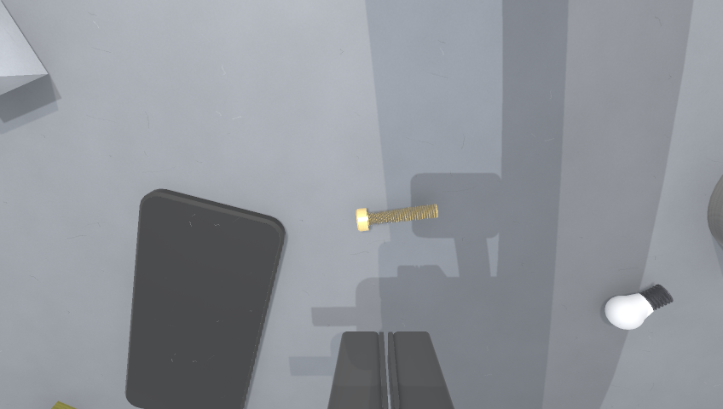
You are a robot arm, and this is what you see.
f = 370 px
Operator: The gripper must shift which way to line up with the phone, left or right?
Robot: left
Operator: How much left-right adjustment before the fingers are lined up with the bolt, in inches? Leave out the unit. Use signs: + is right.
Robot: 0.4
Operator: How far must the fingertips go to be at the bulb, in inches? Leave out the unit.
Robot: 7.7
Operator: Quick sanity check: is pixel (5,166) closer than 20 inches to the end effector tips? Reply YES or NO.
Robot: YES.
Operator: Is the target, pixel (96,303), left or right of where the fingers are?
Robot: left
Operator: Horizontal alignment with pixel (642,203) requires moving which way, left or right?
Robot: right
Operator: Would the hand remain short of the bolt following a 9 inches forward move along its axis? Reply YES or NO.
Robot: NO.
